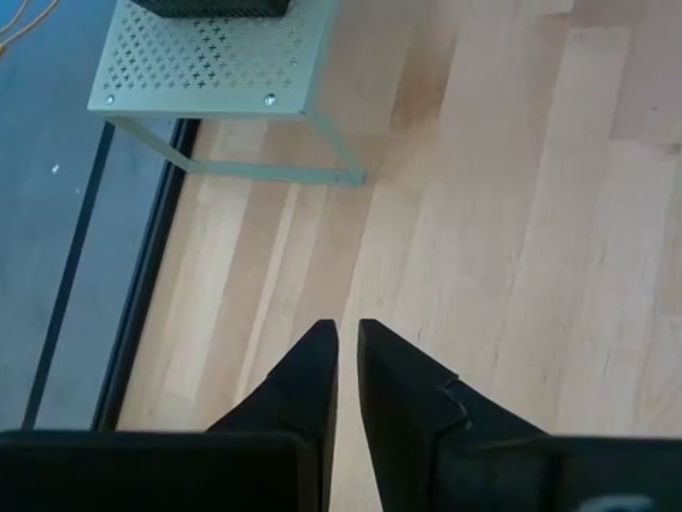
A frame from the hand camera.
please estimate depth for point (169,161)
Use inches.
Somewhere near 20 in.
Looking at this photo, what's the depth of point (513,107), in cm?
The camera is 42 cm from point (513,107).
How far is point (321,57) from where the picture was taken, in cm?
The camera is 33 cm from point (321,57).
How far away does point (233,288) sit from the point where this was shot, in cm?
I'd estimate 49 cm.
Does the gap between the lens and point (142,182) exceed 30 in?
yes
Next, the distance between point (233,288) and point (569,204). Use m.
My estimate is 0.33 m.
